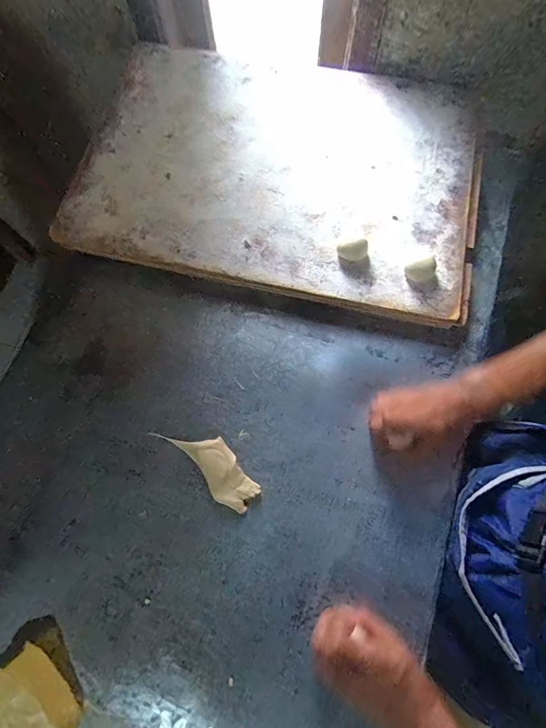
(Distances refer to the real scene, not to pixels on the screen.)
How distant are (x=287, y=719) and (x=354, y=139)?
2.586 feet

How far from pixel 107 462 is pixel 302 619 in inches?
12.11

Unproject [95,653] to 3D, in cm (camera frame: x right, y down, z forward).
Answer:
(-20.1, 32.9, 40.7)

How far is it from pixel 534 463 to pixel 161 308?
20.50 inches

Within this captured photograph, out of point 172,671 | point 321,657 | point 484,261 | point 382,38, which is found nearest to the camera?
point 321,657

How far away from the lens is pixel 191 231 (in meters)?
0.541

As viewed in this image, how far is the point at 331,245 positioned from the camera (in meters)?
0.527

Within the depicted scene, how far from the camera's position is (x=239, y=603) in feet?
1.399

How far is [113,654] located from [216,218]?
0.576 m

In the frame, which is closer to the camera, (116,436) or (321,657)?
(321,657)

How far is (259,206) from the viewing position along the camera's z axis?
0.550 meters

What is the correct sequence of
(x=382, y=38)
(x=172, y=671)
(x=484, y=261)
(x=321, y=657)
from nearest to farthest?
(x=321, y=657) → (x=172, y=671) → (x=484, y=261) → (x=382, y=38)

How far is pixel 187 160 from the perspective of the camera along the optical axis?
1.944ft

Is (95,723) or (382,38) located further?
(382,38)

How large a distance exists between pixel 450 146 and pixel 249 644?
76.4cm

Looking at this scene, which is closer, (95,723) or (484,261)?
(95,723)

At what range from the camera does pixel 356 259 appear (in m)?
0.507

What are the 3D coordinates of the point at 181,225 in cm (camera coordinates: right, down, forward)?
(-13.9, -21.0, 54.4)

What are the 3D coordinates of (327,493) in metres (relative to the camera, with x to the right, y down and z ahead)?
(0.070, 0.166, 0.460)

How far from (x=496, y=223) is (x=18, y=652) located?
0.865 meters

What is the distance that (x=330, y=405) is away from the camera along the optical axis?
1.600 feet

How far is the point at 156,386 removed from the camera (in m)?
0.507

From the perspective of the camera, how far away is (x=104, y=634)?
41.3cm
